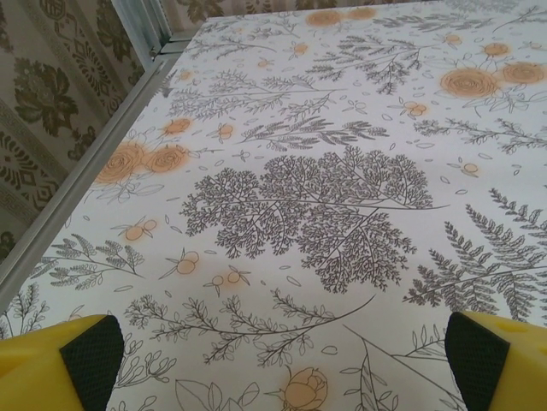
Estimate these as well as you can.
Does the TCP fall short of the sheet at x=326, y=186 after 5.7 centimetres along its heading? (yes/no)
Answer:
yes
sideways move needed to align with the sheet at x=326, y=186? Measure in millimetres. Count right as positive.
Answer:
30
